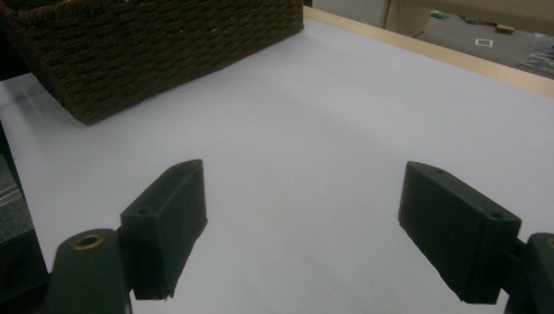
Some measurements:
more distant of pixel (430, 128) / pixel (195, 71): pixel (195, 71)
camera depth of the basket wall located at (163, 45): 34.2 cm
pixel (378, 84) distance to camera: 36.9 cm
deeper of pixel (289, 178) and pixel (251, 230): pixel (289, 178)
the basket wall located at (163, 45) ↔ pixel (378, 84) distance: 27.3 cm
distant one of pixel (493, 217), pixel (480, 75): pixel (480, 75)
